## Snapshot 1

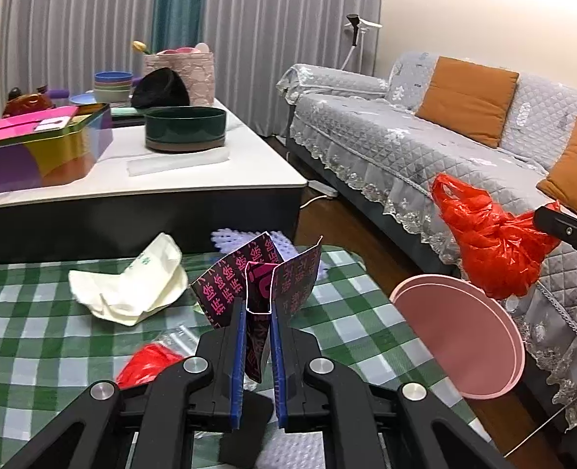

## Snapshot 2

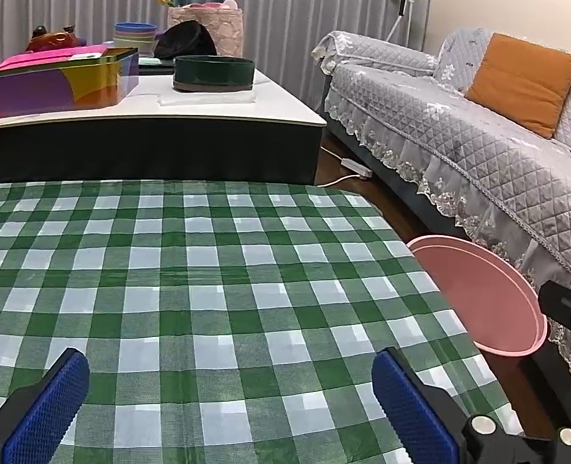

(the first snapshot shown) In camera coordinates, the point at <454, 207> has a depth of 0.234 m.
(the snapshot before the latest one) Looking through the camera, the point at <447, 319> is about 0.494 m away.
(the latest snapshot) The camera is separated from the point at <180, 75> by 0.537 m.
